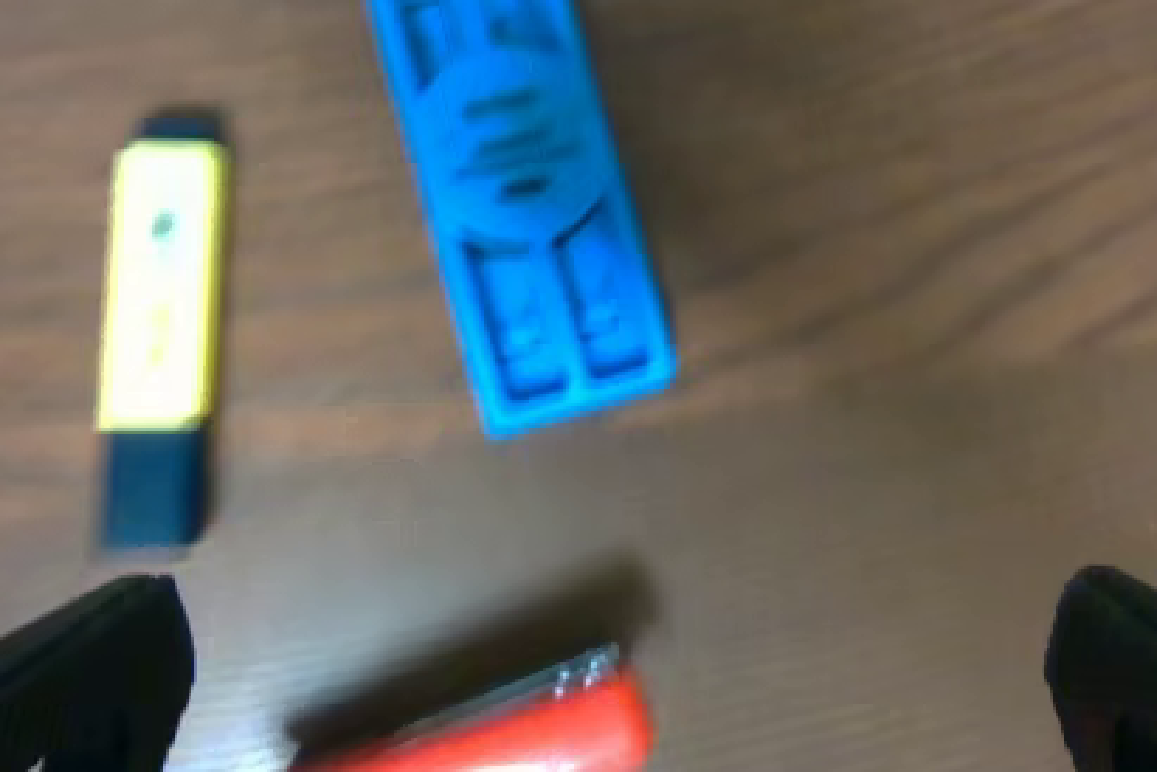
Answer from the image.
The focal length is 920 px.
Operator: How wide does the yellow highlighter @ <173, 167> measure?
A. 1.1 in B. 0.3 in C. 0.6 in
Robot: A.
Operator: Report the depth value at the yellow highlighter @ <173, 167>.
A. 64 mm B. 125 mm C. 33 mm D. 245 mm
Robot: D.
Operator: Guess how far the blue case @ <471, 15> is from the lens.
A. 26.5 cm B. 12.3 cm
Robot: A.
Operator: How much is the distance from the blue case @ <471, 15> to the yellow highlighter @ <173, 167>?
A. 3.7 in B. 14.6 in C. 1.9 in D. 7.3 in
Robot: A.
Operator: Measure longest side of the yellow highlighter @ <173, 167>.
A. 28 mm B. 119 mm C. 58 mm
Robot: B.
